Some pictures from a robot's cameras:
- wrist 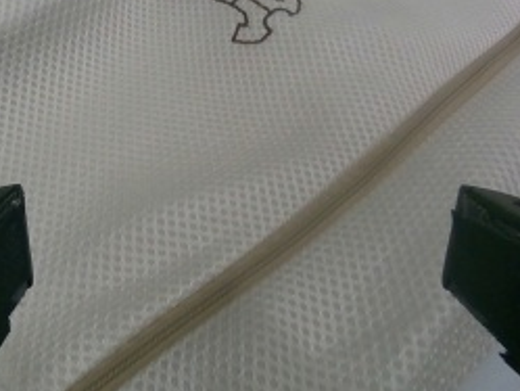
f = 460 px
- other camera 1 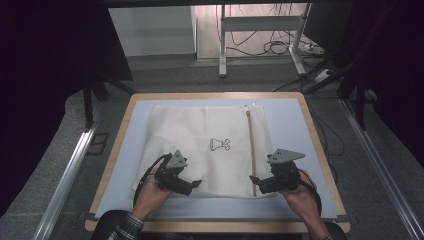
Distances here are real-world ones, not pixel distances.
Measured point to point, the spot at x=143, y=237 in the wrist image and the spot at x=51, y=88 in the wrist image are 9 cm apart.
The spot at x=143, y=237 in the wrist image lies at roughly 16 cm from the camera.
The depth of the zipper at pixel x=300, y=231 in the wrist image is 17 cm.
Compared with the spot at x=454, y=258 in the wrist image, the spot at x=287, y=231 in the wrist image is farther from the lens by 7 cm.
